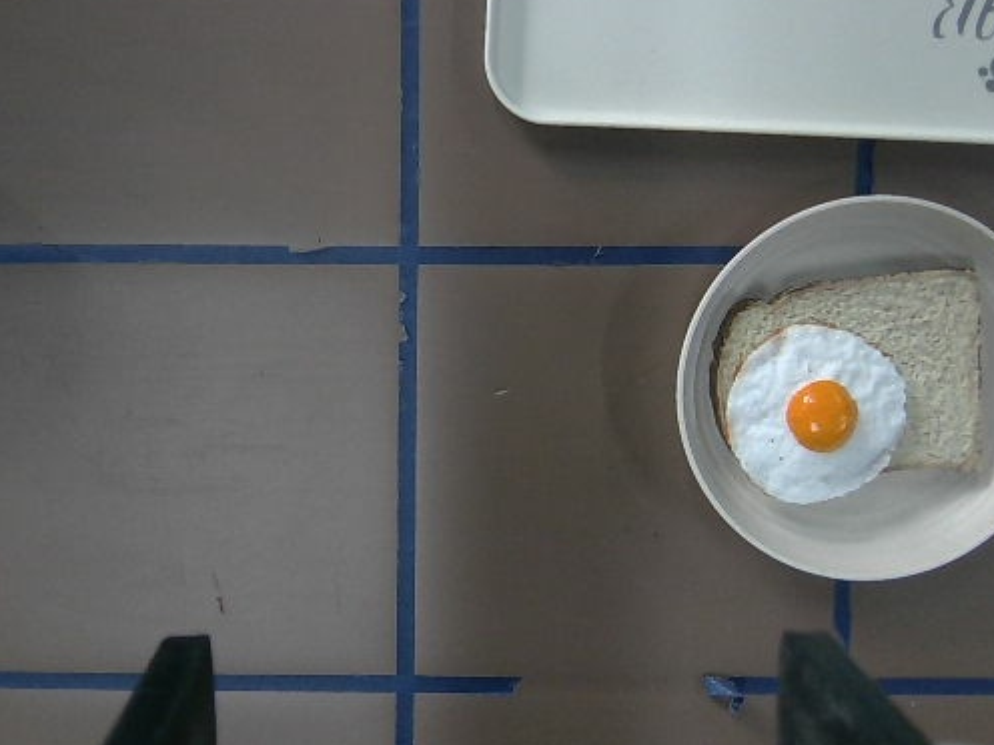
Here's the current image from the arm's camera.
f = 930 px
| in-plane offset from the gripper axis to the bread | 24.7 cm right / 2.8 cm up |
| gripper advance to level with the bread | 32.1 cm |
